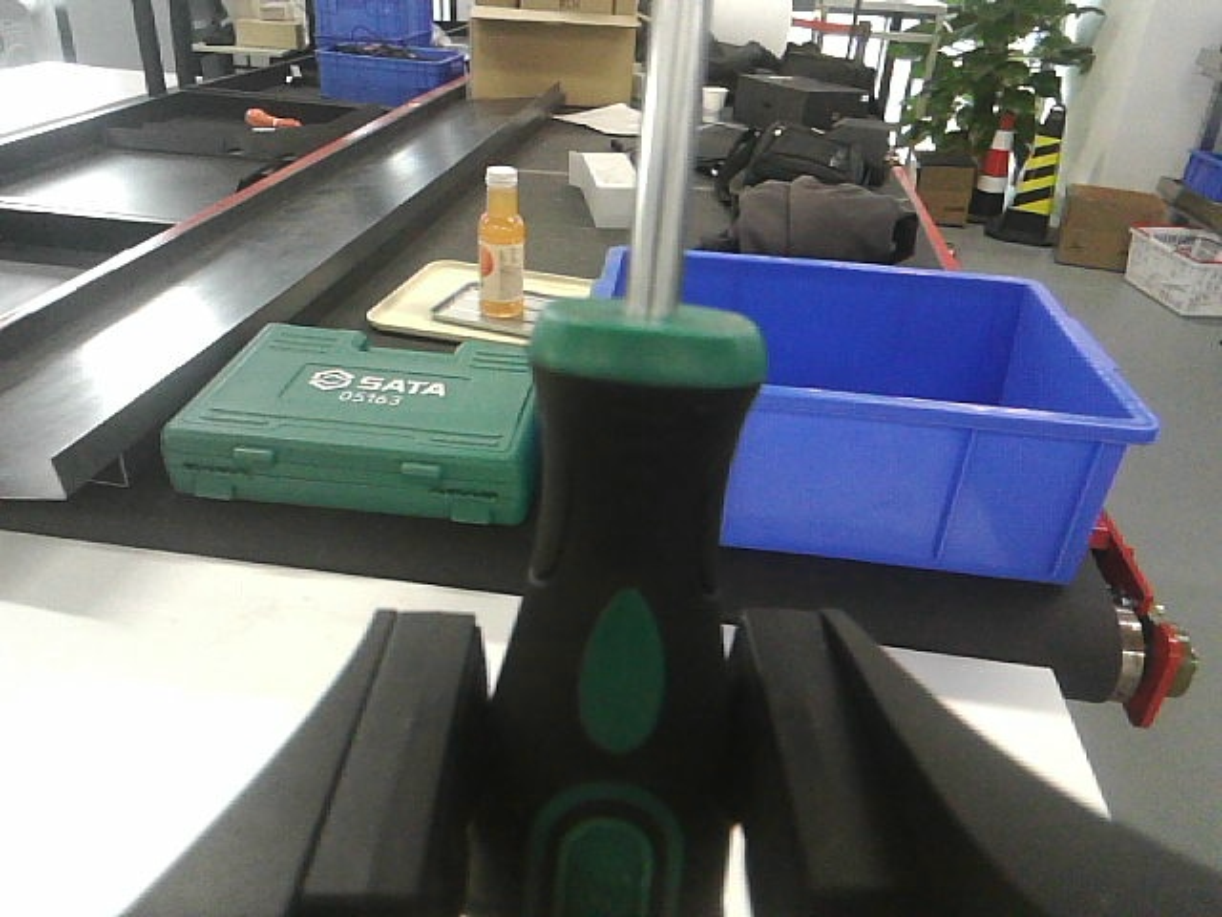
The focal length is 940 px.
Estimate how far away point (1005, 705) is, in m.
0.756
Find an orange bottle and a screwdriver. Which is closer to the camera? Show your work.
Orange bottle: at (503, 228), depth ≈ 123.2 cm
Screwdriver: at (604, 812), depth ≈ 9.9 cm
Compare the depths: 9.9 < 123.2
Closer to the camera: screwdriver
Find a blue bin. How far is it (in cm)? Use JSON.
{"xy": [940, 425], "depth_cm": 76.1}
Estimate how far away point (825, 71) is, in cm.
259.4
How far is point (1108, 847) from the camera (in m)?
0.070
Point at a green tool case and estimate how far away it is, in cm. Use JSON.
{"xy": [316, 419], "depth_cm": 88.5}
